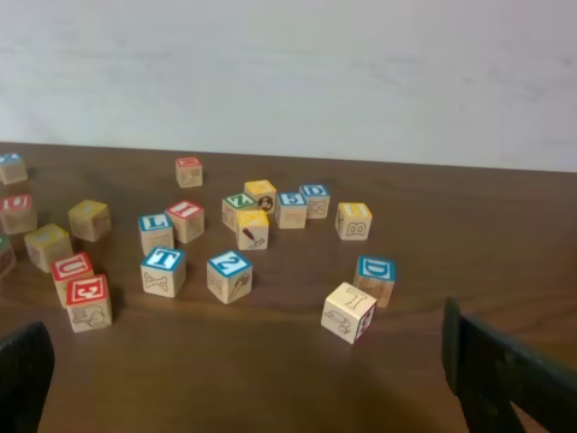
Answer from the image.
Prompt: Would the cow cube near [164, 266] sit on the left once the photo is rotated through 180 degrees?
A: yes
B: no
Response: B

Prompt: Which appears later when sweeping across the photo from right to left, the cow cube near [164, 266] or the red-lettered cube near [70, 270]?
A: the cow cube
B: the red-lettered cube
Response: B

